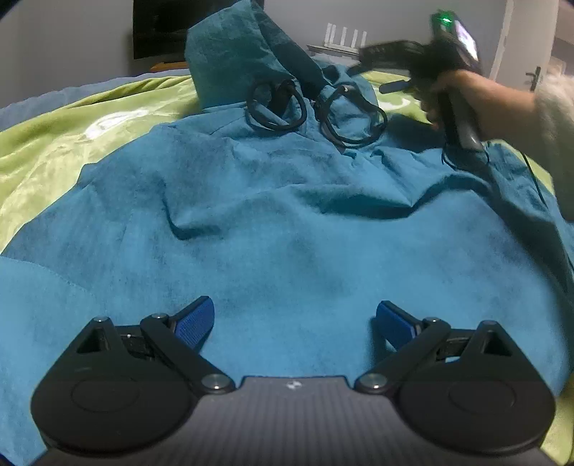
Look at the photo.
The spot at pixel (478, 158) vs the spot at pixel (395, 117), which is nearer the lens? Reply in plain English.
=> Comparing the spot at pixel (478, 158) and the spot at pixel (395, 117), the smaller distance from the camera belongs to the spot at pixel (478, 158).
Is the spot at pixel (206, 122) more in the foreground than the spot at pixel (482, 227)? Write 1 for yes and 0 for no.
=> 0
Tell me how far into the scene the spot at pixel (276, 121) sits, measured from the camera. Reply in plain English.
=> The camera is separated from the spot at pixel (276, 121) by 0.279 metres.
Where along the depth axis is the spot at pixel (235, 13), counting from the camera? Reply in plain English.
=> The distance between the lens and the spot at pixel (235, 13) is 0.233 metres.
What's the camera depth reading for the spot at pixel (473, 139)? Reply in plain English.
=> The image puts the spot at pixel (473, 139) at a depth of 0.235 metres.
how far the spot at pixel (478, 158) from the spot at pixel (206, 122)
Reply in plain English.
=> The spot at pixel (478, 158) and the spot at pixel (206, 122) sit about 0.321 metres from each other.
